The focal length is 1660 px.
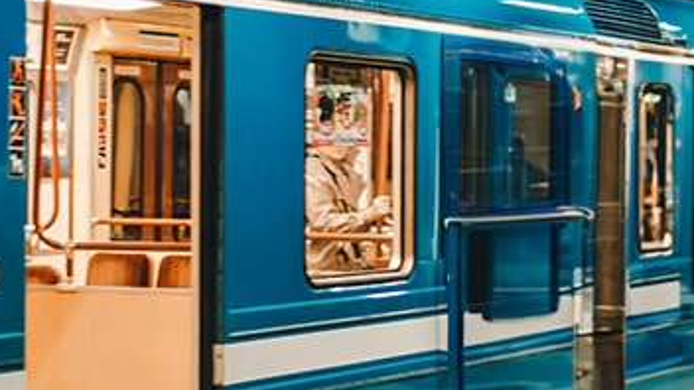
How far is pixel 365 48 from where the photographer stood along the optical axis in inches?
277

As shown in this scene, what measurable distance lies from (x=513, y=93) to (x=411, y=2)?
1.01 m

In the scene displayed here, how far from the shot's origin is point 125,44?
310 inches

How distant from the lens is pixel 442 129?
7526 millimetres

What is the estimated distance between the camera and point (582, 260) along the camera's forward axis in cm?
868

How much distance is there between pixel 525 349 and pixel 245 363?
2.20m

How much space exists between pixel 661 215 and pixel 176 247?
3243 mm

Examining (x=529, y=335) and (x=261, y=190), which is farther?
(x=529, y=335)

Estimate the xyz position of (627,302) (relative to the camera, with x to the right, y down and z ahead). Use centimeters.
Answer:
(157, 60, 920)

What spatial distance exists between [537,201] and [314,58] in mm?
1961

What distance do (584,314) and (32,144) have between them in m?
3.02

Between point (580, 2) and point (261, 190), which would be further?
point (580, 2)

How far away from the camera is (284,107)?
260 inches

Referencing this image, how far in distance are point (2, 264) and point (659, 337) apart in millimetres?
5069

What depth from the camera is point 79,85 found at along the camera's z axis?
784cm

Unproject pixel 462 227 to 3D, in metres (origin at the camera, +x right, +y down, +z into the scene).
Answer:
(0.53, 0.15, 7.67)

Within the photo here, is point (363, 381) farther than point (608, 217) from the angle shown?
No

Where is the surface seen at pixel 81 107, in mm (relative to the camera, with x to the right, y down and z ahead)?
(-1219, -404, 7861)

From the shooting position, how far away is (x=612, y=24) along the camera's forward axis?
8993 mm

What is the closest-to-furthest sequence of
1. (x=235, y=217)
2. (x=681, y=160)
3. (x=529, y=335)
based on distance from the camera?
(x=235, y=217) < (x=529, y=335) < (x=681, y=160)

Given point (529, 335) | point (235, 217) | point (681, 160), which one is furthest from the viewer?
point (681, 160)

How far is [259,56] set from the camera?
21.3 feet

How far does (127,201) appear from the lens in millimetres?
8029
